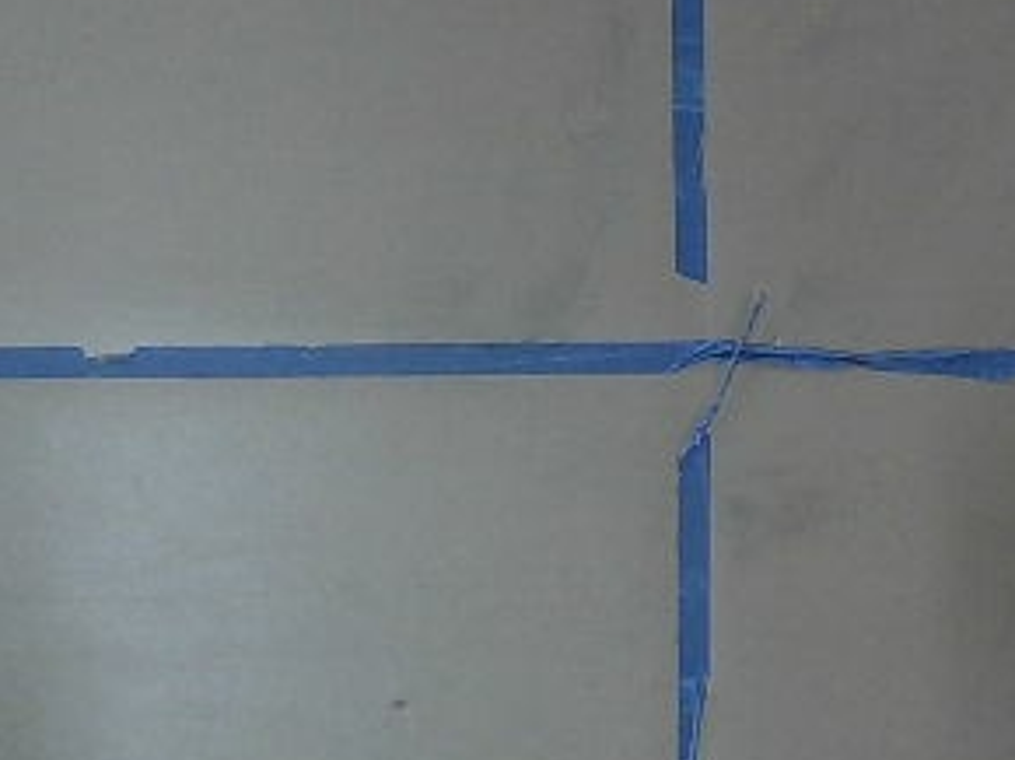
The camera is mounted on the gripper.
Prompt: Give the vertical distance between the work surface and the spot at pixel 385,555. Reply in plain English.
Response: Relative to the work surface, the height of the spot at pixel 385,555 is 0.0cm.

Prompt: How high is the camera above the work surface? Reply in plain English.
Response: The lens's height over the work surface is 50.3cm.

